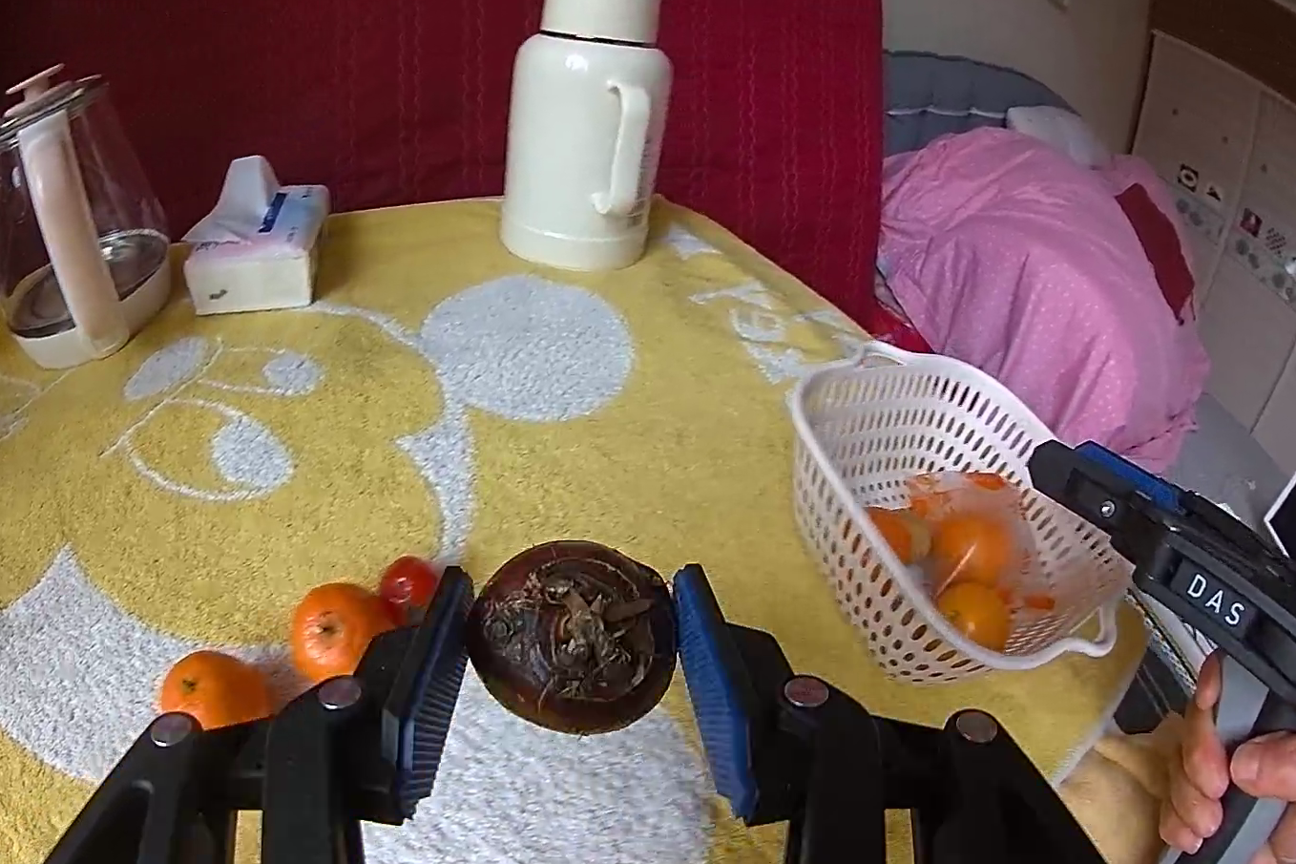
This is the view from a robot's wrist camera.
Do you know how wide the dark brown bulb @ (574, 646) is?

4.0 centimeters.

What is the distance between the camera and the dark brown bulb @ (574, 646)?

10.2 centimeters.

